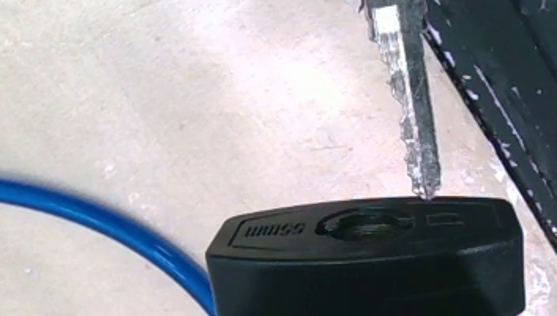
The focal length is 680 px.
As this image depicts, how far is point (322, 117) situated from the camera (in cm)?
34.7

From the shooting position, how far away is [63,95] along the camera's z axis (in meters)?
0.37

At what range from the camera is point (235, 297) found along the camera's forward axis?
12.2 centimetres

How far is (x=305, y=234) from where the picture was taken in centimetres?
12.3

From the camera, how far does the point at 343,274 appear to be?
113mm

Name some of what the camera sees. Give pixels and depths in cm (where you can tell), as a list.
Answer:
- blue cable [26,195]
- silver toothed key [417,98]: 11.7 cm
- beige mottled table [26,51]: 36.7 cm

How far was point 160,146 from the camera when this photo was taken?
0.36 m

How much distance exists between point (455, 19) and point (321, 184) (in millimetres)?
105

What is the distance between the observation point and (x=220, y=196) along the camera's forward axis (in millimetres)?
362

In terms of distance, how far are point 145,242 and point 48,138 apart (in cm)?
7.0

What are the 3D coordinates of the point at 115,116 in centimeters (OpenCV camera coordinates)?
(-7.8, -1.9, 36.4)

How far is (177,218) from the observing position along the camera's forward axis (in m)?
0.37

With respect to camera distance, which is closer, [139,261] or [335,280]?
[335,280]

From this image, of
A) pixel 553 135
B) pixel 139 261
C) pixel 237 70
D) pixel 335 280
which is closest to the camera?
pixel 335 280

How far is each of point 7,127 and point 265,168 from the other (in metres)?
0.13

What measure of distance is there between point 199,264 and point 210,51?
4.29 inches

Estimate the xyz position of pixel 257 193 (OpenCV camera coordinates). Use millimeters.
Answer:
(-9, 19, 358)

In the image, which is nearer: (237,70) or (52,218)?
(237,70)
